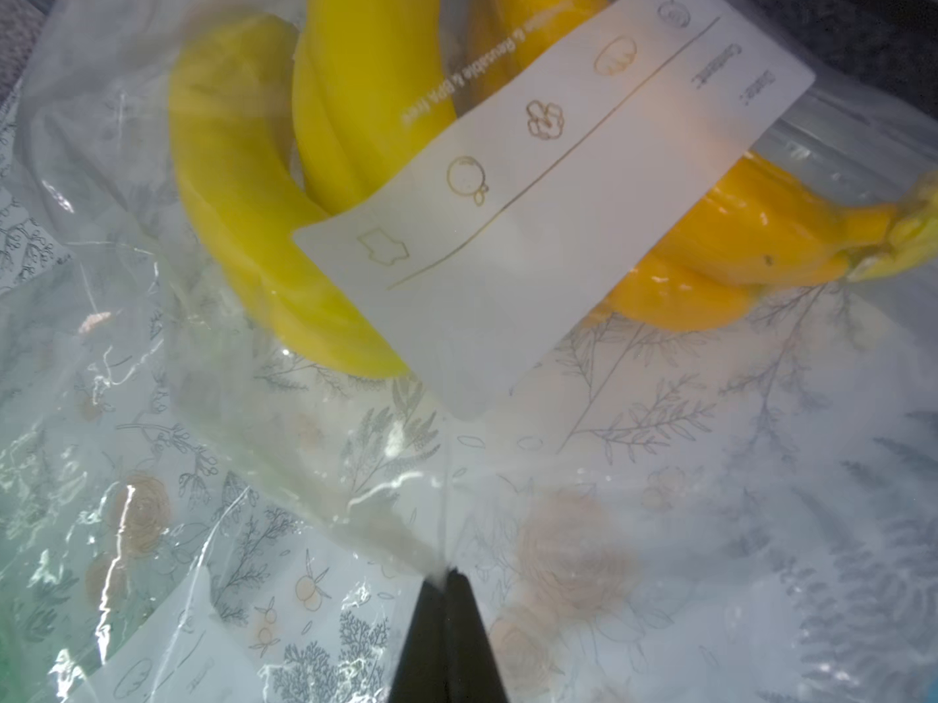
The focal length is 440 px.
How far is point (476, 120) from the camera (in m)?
0.12
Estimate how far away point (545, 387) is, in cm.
18.5
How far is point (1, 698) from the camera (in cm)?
24.9
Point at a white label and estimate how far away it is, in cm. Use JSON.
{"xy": [482, 252], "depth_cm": 11.9}
